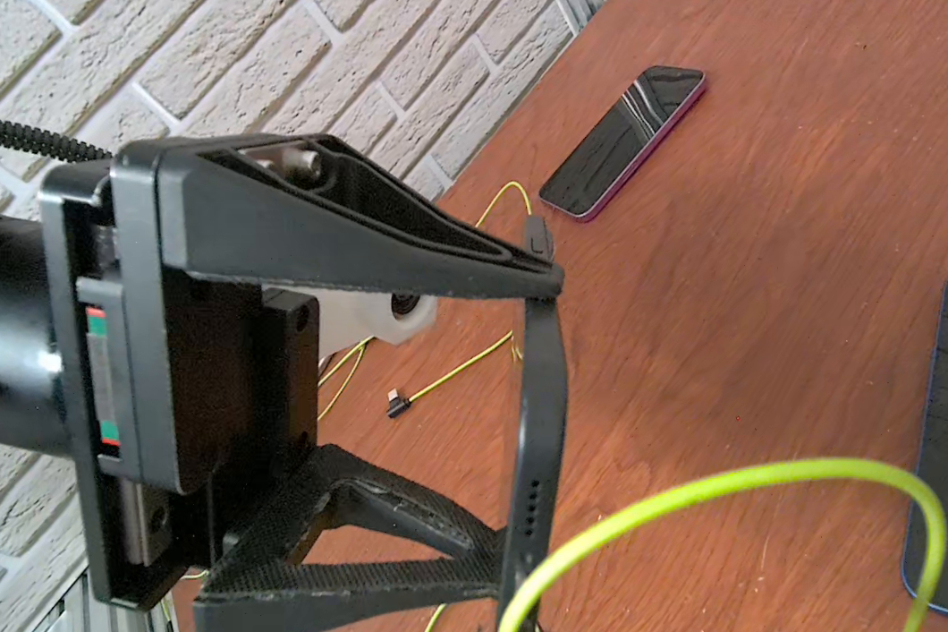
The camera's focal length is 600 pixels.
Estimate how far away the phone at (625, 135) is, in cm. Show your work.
True span ≈ 14.2 cm
Edge pixels: (561, 209), (684, 69)
Span in the image = √((684 − 561)² + (209 − 69)²) = 186 px
Distance = focal length × true span ÷ span in the image = 600 × 14.2 ÷ 186 = 45.8 cm
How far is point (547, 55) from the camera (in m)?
0.70
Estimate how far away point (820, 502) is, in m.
0.26
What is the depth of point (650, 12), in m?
0.57
